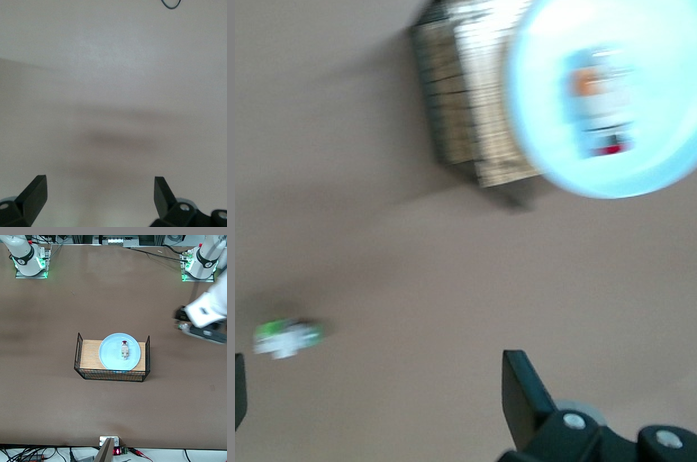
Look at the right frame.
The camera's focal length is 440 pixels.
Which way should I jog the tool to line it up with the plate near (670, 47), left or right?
The answer is right.
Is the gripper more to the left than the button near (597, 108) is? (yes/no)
yes
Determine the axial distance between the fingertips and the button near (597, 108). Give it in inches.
7 inches from the fingertips.
